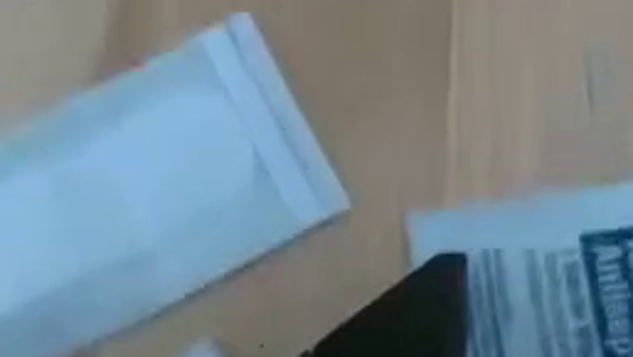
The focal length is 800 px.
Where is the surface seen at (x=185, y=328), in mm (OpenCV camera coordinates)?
(-17, 21, 122)

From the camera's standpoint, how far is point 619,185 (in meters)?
0.115

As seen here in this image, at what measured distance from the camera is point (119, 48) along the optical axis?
0.135m

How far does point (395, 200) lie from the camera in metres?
0.121

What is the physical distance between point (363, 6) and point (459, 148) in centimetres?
2.9

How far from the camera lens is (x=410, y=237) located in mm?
119

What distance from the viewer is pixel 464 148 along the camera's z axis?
0.398 feet

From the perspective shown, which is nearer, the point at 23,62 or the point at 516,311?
the point at 516,311

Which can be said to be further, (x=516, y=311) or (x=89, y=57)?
(x=89, y=57)

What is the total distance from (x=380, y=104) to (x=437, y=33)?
1.5 cm

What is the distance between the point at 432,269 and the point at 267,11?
56 millimetres

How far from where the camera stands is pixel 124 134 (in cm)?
13.1

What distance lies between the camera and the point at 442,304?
0.086 m

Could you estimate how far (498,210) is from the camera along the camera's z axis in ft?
0.386

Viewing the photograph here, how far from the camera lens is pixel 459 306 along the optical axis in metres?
0.092

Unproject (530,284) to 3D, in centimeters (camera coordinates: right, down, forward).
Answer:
(3.1, 1.6, 11.4)

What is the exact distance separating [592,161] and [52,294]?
3.18 inches

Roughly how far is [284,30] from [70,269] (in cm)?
4.7

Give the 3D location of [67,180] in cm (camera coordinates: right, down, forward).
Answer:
(-3.6, 0.0, 13.0)
